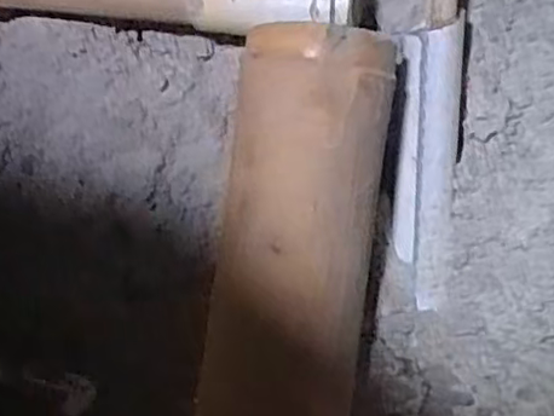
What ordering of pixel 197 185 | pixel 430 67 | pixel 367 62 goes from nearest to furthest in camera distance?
pixel 367 62, pixel 430 67, pixel 197 185

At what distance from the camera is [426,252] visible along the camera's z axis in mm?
358

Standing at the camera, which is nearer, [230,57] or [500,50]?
[500,50]

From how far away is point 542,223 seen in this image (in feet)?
1.15

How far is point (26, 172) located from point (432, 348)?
22.2 cm

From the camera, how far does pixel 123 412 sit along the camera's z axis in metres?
0.42

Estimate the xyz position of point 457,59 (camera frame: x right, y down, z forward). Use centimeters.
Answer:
(7.9, -6.5, 34.1)

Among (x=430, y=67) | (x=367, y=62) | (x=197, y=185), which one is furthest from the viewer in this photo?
(x=197, y=185)

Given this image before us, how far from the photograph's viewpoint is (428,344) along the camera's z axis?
35.8 centimetres

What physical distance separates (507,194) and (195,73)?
158mm

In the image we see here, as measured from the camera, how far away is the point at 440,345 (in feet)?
1.17

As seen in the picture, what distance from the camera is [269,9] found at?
1.099 ft

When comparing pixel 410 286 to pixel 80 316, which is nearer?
pixel 410 286

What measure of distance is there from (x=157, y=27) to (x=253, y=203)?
0.11 m

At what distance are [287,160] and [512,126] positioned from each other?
0.353ft

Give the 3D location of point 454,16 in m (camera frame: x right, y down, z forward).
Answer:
(0.075, -0.081, 0.333)

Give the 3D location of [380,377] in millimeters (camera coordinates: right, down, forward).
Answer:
(48, 79, 362)

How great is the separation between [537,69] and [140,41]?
185 mm

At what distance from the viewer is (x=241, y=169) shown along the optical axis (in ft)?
1.04

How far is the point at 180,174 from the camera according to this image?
38.4 cm

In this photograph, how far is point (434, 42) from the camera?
339 millimetres

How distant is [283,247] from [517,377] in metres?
0.13
